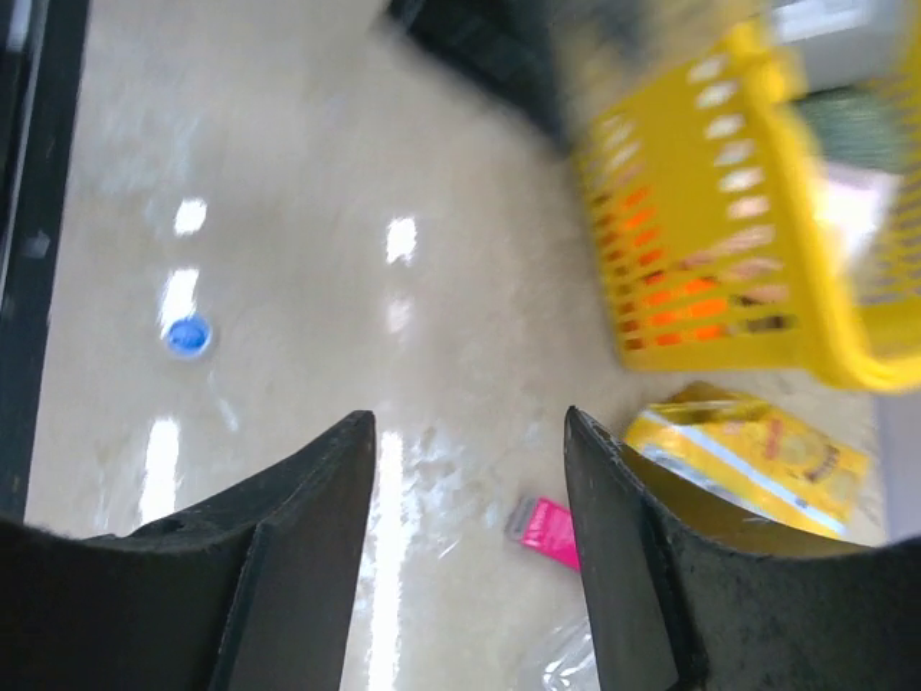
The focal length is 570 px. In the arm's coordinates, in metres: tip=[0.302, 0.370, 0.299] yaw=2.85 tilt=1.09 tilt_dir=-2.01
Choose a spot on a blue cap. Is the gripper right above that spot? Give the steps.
Blue cap: at (187, 337)
Where the gripper would land: (363, 449)
Offset right in the image ≈ -0.123 m
Offset up in the image ≈ 0.074 m
Image right, in the arm's axes = (cos(yaw), sin(yaw)) = (cos(2.85), sin(2.85)) = (-0.958, 0.287)
Image up, in the arm's axes = (-sin(yaw), cos(yaw)) = (-0.287, -0.958)
Move = offset right · image right + offset up · image up = -0.123 · (-0.958, 0.287) + 0.074 · (-0.287, -0.958) = (0.097, -0.106) m
New position = tip + move = (0.302, 0.370) + (0.097, -0.106) = (0.399, 0.264) m
Length of the move = √(0.097² + (-0.106)²) = 0.144 m
Lined up (within 0.02 m)? 0.144 ≥ 0.02, so no
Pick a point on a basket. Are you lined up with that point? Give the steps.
Basket: at (721, 265)
Where the gripper would land: (363, 449)
Offset right in the image ≈ 0.181 m
Offset up in the image ≈ 0.100 m
Image right, in the arm's axes = (cos(yaw), sin(yaw)) = (cos(2.85), sin(2.85)) = (-0.958, 0.287)
Image up, in the arm's axes = (-sin(yaw), cos(yaw)) = (-0.287, -0.958)
Move = offset right · image right + offset up · image up = 0.181 · (-0.958, 0.287) + 0.100 · (-0.287, -0.958) = (-0.202, -0.044) m
New position = tip + move = (0.302, 0.370) + (-0.202, -0.044) = (0.100, 0.326) m
Length of the move = √((-0.202)² + (-0.044)²) = 0.207 m
Lined up (within 0.02 m)? 0.207 ≥ 0.02, so no
